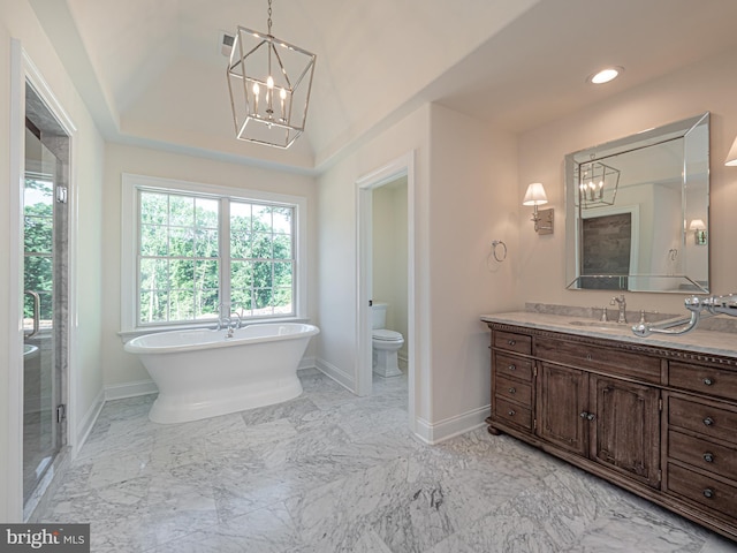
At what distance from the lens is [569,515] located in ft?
5.64

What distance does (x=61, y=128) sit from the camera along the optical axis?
2.08m

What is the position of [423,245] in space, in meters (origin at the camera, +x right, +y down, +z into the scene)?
(0.41, -0.23, 2.53)

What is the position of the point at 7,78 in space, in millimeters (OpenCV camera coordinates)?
(-1502, -822, 1400)

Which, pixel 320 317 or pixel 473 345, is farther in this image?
pixel 320 317

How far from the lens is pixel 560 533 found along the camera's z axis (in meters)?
1.60

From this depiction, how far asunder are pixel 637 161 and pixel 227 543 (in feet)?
10.7

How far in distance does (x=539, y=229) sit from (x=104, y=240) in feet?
13.0

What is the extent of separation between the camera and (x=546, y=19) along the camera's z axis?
167 centimetres

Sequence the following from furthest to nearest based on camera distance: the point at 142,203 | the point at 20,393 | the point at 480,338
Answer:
the point at 142,203
the point at 480,338
the point at 20,393

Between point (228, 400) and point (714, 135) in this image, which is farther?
point (228, 400)

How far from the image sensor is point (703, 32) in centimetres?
177

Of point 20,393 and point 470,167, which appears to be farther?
point 470,167

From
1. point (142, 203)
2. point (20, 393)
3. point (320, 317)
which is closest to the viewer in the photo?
point (20, 393)

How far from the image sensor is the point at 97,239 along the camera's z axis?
9.70ft

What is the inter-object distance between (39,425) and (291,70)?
10.9ft

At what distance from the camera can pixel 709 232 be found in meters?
1.97

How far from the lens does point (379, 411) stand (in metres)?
3.01

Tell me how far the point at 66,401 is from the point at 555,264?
3641 mm

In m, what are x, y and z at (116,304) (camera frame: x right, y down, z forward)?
(-2.46, 0.28, 3.30)

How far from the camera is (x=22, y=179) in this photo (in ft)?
5.01

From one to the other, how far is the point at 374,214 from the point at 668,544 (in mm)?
4095

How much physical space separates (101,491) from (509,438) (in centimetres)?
263
